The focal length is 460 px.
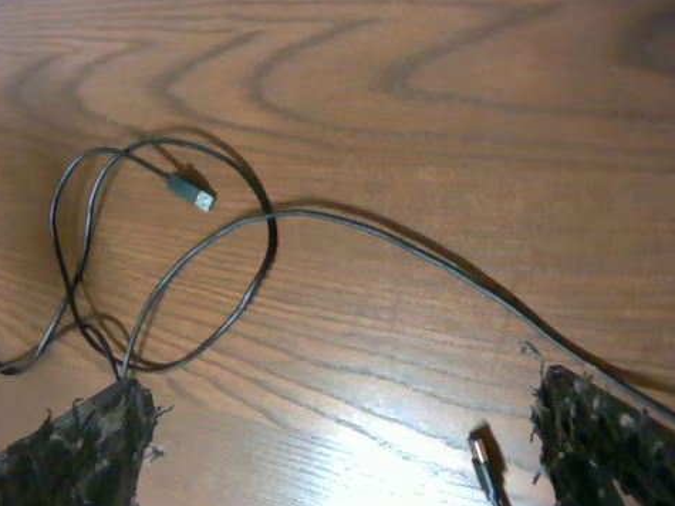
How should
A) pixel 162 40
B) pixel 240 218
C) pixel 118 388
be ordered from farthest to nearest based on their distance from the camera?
pixel 162 40 → pixel 240 218 → pixel 118 388

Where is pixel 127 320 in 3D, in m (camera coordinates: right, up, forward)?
(-0.179, -0.058, 0.390)

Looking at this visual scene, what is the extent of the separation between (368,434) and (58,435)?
0.853 ft

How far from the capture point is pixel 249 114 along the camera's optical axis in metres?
0.343

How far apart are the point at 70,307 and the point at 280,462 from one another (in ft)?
0.796

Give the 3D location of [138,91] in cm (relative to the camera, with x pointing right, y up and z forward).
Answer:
(-16.9, 13.7, 38.7)

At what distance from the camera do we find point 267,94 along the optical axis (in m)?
0.337

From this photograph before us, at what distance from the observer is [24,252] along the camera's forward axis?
44.4 cm

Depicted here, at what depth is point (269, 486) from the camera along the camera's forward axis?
13.12 inches

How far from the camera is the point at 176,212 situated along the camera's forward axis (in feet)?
1.212

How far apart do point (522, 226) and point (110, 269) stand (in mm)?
333

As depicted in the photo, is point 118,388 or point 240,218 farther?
point 240,218

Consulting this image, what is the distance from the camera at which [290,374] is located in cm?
32.7

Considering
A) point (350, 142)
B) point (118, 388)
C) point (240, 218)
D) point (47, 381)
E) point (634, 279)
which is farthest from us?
point (47, 381)

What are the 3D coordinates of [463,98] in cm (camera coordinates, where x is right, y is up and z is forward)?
(7.7, 9.5, 28.3)

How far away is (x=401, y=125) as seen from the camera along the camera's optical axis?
11.74 inches

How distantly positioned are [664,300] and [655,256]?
0.077 feet

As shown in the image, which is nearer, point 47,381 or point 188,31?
point 188,31

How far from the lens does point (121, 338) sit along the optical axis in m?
0.392

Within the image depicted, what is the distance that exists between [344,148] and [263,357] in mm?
160

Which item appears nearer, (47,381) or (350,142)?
(350,142)

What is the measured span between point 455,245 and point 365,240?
2.29 inches

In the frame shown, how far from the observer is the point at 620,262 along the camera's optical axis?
0.820ft
